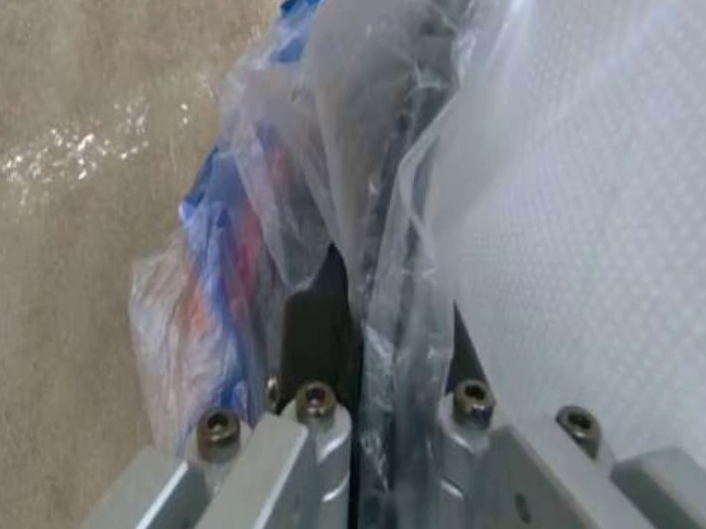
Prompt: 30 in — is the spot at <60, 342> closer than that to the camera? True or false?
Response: True

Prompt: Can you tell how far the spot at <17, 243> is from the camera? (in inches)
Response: 14.9 in

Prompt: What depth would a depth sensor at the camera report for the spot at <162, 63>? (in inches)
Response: 17.9 in

